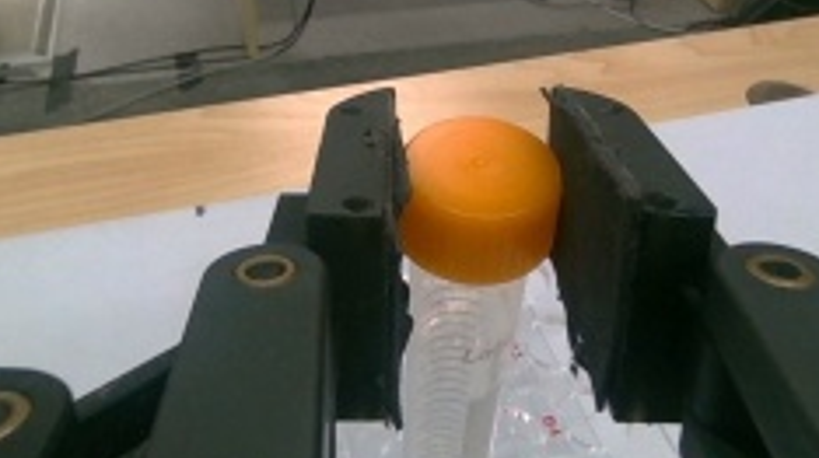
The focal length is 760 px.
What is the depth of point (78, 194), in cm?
37.5
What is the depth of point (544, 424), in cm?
19.0
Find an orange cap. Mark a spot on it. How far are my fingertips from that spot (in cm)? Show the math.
Where the fingertips would meet: at (462, 156), depth ≈ 11.2 cm
Orange cap: at (484, 169), depth ≈ 9.0 cm
Ahead = object depth - fingertip depth = 9.0 - 11.2 = -2.2 cm
Right of the fingertips ≈ 0.1 cm
Down from the fingertips ≈ 0.1 cm
Total distance = √(ahead² + right² + down²) = √((-2.2)² + 0.1² + 0.1²) = 2.2 cm
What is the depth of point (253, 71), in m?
1.622
